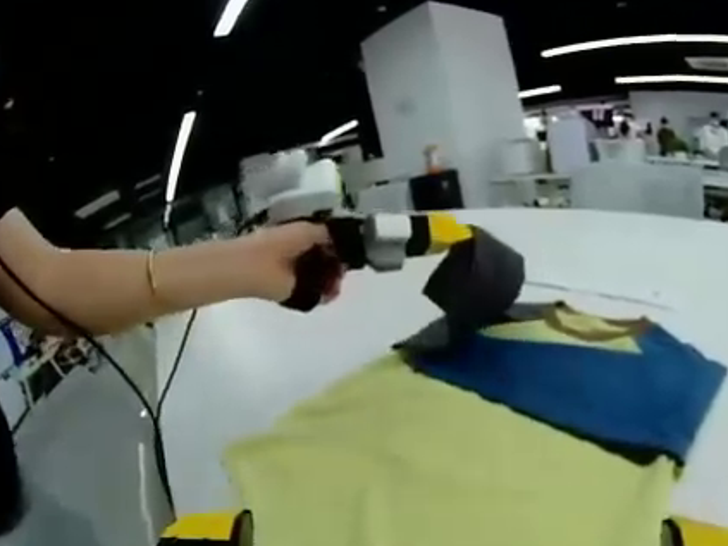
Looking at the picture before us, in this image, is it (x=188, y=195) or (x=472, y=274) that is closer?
(x=472, y=274)

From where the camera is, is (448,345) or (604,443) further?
(448,345)

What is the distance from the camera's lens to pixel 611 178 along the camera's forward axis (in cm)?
92.3

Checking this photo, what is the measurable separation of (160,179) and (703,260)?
6.008 m

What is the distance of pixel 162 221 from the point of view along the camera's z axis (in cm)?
501.0

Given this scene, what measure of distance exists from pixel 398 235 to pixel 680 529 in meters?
0.263

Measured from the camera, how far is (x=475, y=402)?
300 millimetres

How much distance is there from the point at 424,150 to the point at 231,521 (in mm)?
3168

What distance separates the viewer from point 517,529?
165mm

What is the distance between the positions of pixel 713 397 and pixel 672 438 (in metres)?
0.076

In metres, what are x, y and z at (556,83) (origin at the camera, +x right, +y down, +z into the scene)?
(2.919, -3.398, 4.976)

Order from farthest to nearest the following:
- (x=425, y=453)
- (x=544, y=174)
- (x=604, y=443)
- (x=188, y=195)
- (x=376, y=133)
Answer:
(x=188, y=195)
(x=376, y=133)
(x=544, y=174)
(x=425, y=453)
(x=604, y=443)

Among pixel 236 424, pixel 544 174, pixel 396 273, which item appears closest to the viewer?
pixel 236 424

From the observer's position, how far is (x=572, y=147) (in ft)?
6.901

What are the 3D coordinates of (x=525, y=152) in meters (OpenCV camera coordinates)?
(1.124, -0.943, 2.422)

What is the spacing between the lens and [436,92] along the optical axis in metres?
2.774

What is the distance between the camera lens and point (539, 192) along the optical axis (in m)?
2.903

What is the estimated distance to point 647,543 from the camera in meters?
0.113

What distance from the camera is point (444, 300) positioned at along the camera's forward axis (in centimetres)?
33.7

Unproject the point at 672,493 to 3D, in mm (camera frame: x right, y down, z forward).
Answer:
(188, 131, 135)

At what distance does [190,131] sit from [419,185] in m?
3.161

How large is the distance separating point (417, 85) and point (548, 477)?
127.94 inches

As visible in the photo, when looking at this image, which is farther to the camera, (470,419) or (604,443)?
(470,419)
